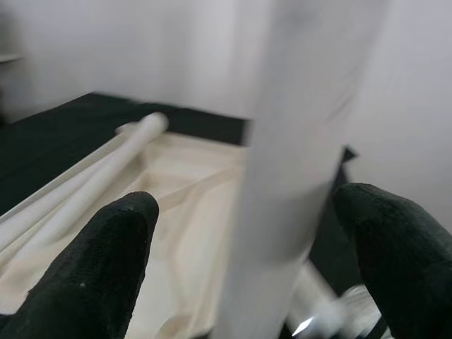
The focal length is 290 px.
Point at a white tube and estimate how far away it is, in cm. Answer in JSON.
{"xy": [152, 125], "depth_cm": 55.2}
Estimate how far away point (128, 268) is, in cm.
7.2
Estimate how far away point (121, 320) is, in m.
0.068
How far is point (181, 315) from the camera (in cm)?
27.1
